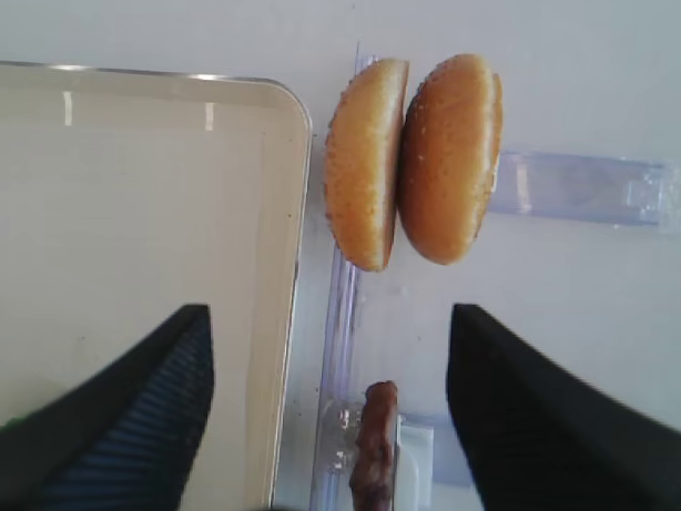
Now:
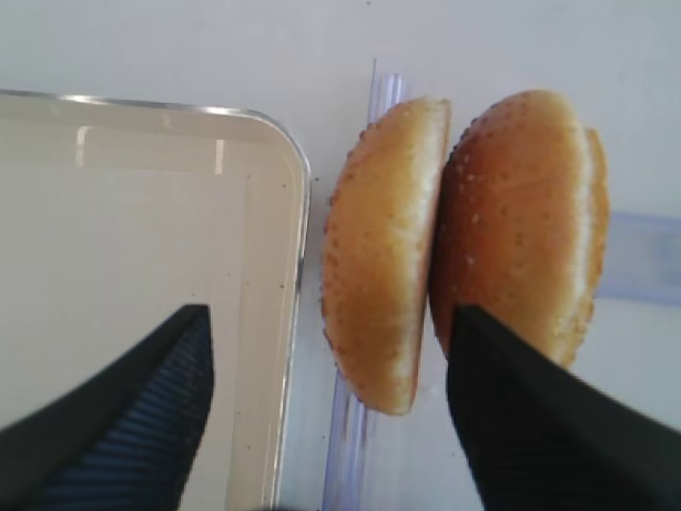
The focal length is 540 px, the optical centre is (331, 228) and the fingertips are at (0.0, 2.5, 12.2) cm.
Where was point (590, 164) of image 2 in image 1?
[492, 92]
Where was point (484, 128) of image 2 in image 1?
[431, 77]
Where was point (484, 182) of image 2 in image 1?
[428, 108]
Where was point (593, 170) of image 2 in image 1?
[494, 95]
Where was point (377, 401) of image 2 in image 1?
[361, 251]
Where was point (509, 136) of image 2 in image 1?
[444, 79]
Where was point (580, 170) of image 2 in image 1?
[486, 94]
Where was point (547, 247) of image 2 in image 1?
[465, 141]
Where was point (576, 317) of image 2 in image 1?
[484, 184]
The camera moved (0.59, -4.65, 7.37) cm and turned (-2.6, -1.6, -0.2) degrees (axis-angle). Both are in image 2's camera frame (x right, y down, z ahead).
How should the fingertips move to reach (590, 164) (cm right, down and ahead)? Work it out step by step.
Same point in image 1: (492, 92)
Lens distortion: small
Without the rotation = (492, 92) rotated by (2.6, 1.6, 0.2) degrees = (511, 65)
Shift in y = 65 - 164 = -99 px
Pixels from centre = 65 - 228 = -163 px
Depth = (focal length * move down - pixels from centre * move ahead) / shift = (540 * (-4.65) - (-163) * 7.37) / (-99) = (-2511 - (-1201.31)) / (-99) = -1309.69 / (-99) = 13.2 cm
Right of the camera = (x - centre x) * depth / focal length = (590 - 331) * 13.2 / 540 = 6.3 cm
Down from the camera = (y - centre y) * depth / focal length = (164 - 228) * 13.2 / 540 = -1.6 cm
Offset = (right, down, depth) - fingertips = (6.3, -1.6, 13.2) - (0.0, 2.5, 12.2) = (6.3, -4.1, 1.0) cm
Would the fingertips close on that exact spot? no
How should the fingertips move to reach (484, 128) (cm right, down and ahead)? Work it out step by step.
Same point in image 1: (431, 77)
Lens distortion: small
Without the rotation = (431, 77) rotated by (2.6, 1.6, 0.2) degrees = (449, 50)
Shift in y = 50 - 128 = -78 px
Pixels from centre = 50 - 228 = -178 px
Depth = (focal length * move down - pixels from centre * move ahead) / shift = (540 * (-4.65) - (-178) * 7.37) / (-78) = (-2511 - (-1311.86)) / (-78) = -1199.14 / (-78) = 15.4 cm
Right of the camera = (x - centre x) * depth / focal length = (484 - 331) * 15.4 / 540 = 4.4 cm
Down from the camera = (y - centre y) * depth / focal length = (128 - 228) * 15.4 / 540 = -2.9 cm
Offset = (right, down, depth) - fingertips = (4.4, -2.9, 15.4) - (0.0, 2.5, 12.2) = (4.4, -5.4, 3.2) cm
Would the fingertips close on that exact spot? no
